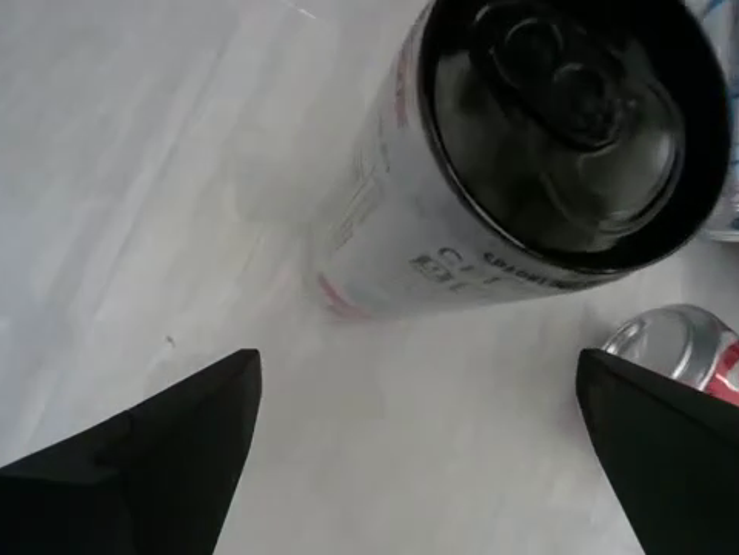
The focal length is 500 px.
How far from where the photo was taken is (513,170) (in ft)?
0.258

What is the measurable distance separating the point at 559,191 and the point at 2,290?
20.3cm

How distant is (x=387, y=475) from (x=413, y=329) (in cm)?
6.5

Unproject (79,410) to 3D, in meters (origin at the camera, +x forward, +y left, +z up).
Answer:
(0.190, 0.112, -0.051)

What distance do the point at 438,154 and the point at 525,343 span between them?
0.182 metres

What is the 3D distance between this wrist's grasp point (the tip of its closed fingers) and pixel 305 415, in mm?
115

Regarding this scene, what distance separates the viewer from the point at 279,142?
0.222 meters

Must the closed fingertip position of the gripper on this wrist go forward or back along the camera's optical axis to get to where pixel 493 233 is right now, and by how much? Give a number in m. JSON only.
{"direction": "back", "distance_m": 0.032}

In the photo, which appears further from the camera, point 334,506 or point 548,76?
point 334,506

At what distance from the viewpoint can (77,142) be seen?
202mm

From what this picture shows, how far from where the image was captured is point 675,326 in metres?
0.212

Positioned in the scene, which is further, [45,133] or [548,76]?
[45,133]

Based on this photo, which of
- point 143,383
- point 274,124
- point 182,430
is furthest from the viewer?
point 274,124

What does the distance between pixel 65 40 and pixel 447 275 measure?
20.1cm

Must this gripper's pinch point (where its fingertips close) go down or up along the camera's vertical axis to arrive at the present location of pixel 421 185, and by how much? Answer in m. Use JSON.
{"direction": "up", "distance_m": 0.036}

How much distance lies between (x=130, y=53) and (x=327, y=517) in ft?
0.700

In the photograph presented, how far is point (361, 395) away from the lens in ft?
0.714

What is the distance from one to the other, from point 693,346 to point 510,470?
0.096 meters

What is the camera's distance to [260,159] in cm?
21.9

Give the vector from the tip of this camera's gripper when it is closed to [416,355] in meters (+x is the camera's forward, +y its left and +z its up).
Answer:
(0.117, -0.011, -0.015)

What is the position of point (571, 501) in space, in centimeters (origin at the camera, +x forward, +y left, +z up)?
(23.7, -9.7, -10.8)

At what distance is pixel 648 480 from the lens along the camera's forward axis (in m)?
0.082

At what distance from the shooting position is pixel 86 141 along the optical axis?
0.664ft

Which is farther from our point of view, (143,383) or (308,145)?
(308,145)

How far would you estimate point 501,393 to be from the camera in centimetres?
23.4

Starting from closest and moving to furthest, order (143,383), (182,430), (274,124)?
(182,430)
(143,383)
(274,124)

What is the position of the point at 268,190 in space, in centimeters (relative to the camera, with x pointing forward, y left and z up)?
(21.8, 4.4, 3.8)
